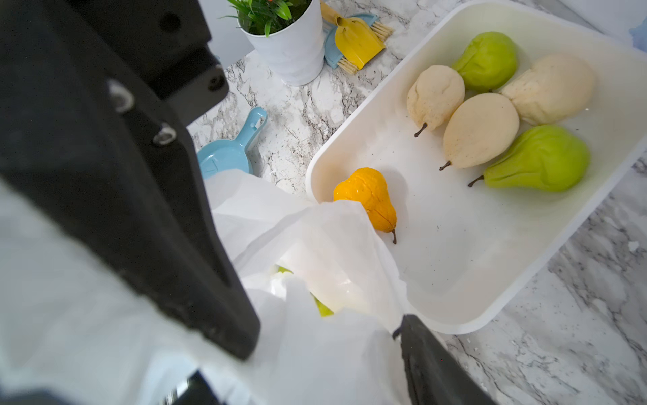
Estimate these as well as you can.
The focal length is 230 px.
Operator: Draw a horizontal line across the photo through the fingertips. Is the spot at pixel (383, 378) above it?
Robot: no
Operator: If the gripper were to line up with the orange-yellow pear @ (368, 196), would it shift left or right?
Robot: right
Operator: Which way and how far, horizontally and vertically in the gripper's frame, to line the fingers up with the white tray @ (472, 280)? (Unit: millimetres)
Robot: right: 178 millimetres; down: 116 millimetres
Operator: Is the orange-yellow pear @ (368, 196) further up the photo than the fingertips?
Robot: yes
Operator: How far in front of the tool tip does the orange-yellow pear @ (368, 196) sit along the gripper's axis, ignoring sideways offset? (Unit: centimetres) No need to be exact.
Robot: 19 centimetres
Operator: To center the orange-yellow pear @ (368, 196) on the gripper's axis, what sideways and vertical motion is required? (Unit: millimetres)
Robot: right: 50 millimetres; down: 30 millimetres
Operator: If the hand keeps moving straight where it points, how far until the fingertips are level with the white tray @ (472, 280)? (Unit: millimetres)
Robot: 145 millimetres
